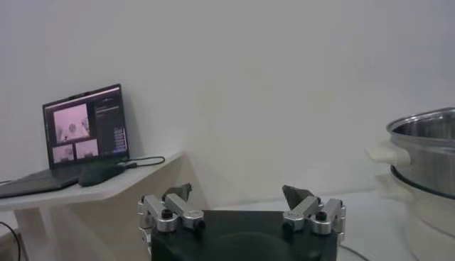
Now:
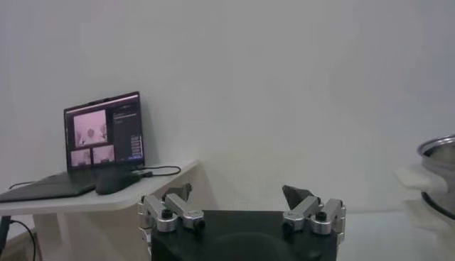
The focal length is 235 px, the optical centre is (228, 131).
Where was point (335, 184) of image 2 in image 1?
[316, 167]
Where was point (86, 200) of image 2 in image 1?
[69, 192]
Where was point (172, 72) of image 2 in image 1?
[153, 63]
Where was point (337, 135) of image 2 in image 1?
[316, 120]
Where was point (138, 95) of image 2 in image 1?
[119, 87]
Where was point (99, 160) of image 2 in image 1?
[82, 155]
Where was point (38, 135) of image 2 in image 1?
[16, 133]
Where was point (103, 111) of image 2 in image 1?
[84, 105]
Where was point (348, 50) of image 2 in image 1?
[324, 37]
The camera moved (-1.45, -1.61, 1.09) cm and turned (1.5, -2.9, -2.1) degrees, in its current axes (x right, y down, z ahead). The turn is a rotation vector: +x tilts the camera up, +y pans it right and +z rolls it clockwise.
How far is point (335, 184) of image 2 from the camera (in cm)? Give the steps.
Match in image 1: (316, 167)
Lens distortion: small
Without the rotation = (316, 167) rotated by (-1.5, 2.9, 2.1) degrees = (329, 178)
Parallax in x = 329 - 335 = -6 px, too small to triangulate
Depth ≈ 66.1 cm
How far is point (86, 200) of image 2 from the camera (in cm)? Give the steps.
Match in image 1: (69, 192)
Lens distortion: small
Without the rotation = (69, 192) rotated by (-1.5, 2.9, 2.1) degrees = (83, 191)
Parallax in y = 191 - 200 = -9 px, too small to triangulate
Depth ≈ 50.9 cm
